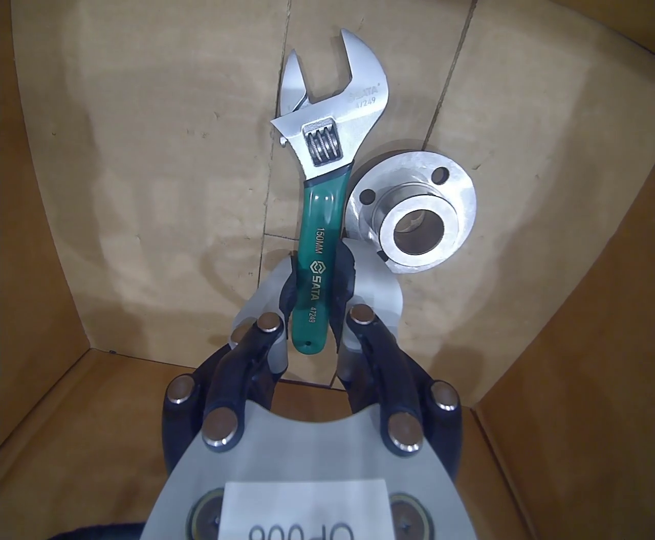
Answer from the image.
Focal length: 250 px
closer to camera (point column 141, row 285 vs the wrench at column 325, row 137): The wrench at column 325, row 137.
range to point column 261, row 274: 140 millimetres.
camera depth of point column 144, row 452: 141 millimetres.
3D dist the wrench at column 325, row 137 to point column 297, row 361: 148 millimetres.
